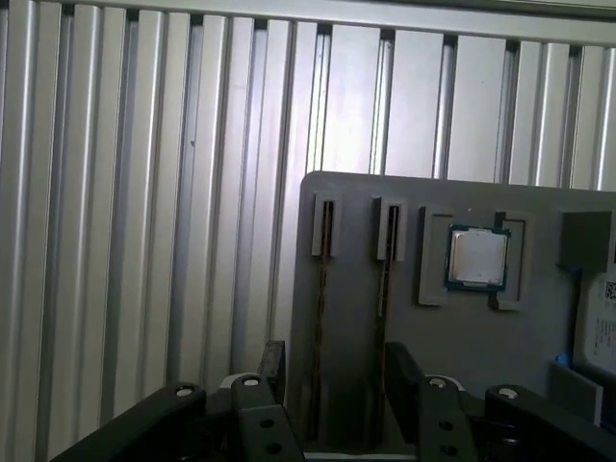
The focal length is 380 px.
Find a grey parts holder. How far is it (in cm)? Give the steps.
Pixel: (482, 339)
Edge pixels: (293, 309), (573, 327)
Span in the image = sqrt((573 - 293)**2 + (327 - 309)**2) = 281 px
Actual span ~ 17.2 cm
Depth = focal length * actual span / span in the image = 380 * 17.2 / 281 = 23.3 cm
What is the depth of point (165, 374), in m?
0.238
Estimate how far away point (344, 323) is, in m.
0.230
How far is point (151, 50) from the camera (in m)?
0.233
